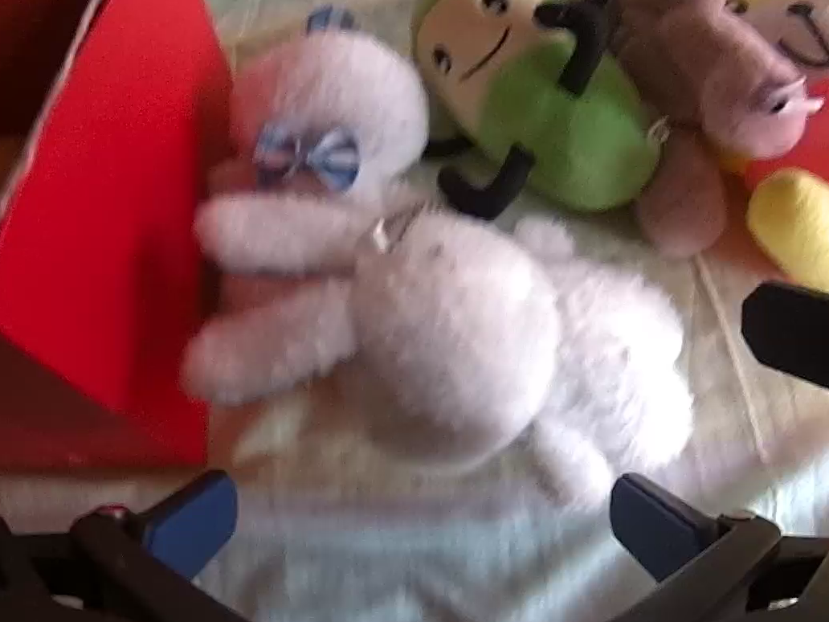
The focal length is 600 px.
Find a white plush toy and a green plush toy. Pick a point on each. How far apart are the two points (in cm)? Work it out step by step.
White plush toy: at (475, 340), depth ≈ 15.6 cm
Green plush toy: at (520, 64), depth ≈ 21.4 cm
Offset in the image plane ≈ 10.8 cm
Depth offset = 21.4 − 15.6 = 5.8 cm
Total distance = √(offset in the image plane² + depth offset²) = √(10.8² + 5.8²) = 12.3 cm
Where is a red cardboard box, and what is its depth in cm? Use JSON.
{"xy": [87, 42], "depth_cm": 14.1}
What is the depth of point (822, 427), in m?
0.205
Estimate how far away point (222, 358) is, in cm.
16.1
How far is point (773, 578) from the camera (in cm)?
8.1
